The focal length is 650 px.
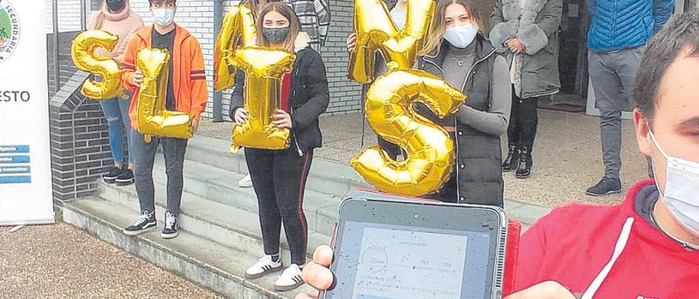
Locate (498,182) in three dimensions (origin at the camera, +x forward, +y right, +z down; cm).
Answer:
(316, 73, 16)

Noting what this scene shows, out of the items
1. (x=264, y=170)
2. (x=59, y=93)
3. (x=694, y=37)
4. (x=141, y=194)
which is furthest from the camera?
(x=59, y=93)

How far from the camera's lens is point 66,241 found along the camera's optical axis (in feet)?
18.7

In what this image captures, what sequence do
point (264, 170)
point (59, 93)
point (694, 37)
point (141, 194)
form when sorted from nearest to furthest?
point (694, 37), point (264, 170), point (141, 194), point (59, 93)

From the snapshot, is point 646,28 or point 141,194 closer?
point 646,28

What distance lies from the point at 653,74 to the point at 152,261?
15.1 ft

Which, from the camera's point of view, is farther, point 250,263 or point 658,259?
point 250,263

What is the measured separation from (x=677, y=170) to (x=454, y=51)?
204 cm

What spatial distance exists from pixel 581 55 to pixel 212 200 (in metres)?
6.96

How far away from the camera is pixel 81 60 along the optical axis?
4.49 metres

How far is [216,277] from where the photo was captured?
4.51 m

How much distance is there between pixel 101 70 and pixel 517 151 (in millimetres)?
3368

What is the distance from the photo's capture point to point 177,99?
4607 millimetres

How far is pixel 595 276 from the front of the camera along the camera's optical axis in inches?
46.6

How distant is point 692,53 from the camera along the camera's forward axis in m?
1.03

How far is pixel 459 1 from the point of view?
10.0 feet

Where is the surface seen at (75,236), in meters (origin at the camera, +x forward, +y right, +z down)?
(5.80, -2.41, 0.77)

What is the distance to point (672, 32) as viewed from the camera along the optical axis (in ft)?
3.58

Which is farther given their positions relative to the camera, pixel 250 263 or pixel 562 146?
pixel 562 146

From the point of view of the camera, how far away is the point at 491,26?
5.66 metres

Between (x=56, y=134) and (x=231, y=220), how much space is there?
216 cm

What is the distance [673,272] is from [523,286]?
0.29 m

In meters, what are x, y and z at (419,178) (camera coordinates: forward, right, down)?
(2.30, 0.25, 0.10)
